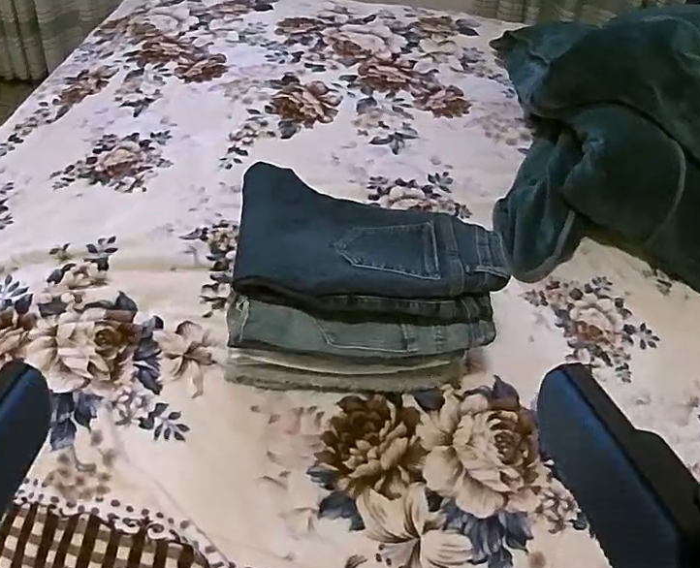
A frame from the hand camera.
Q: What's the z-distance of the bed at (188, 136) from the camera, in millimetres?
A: 1072 millimetres, roughly.
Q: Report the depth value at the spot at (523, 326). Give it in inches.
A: 33.5 inches, roughly.
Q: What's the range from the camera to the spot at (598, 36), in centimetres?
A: About 90.2 centimetres.
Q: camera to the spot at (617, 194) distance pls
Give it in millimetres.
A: Estimated at 880 millimetres.
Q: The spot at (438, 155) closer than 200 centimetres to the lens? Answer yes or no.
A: yes
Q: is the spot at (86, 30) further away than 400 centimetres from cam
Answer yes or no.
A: no
